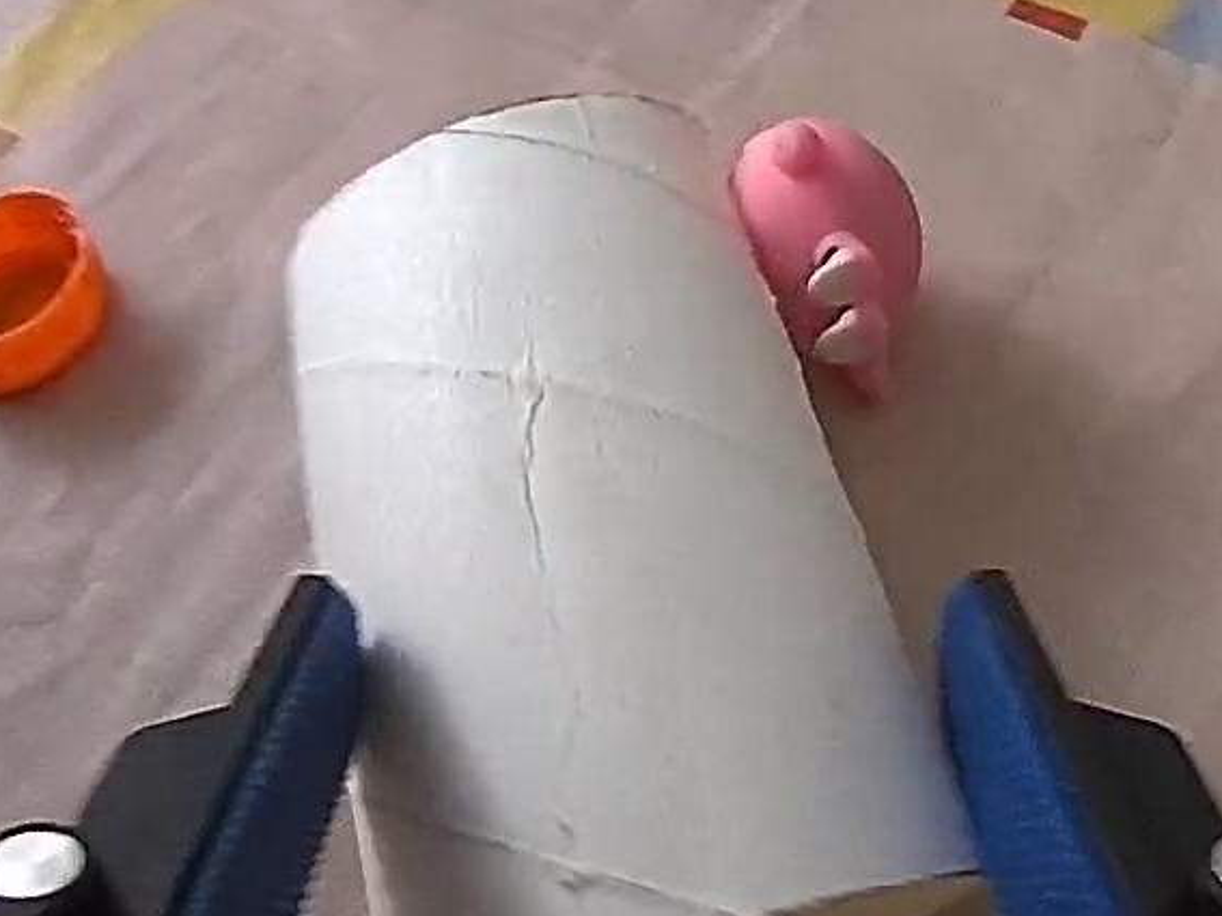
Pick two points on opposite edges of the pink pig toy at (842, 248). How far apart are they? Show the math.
Actual size ≈ 3.1 cm
Edges: (787, 121), (891, 358)
Size in the image = √((891 − 787)² + (358 − 121)²) = 259 px
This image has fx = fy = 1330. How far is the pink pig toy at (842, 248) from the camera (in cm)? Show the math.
Distance from the camera = focal length × actual size / size in the image = 1330 × 3.1 / 259 = 15.9 cm
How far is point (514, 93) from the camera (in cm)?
20.8
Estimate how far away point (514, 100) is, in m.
0.208
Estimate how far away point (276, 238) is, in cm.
18.9
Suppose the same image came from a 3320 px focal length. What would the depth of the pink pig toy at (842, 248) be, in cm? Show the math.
Distance from the camera = focal length × actual size / size in the image = 3320 × 3.1 / 259 = 39.7 cm
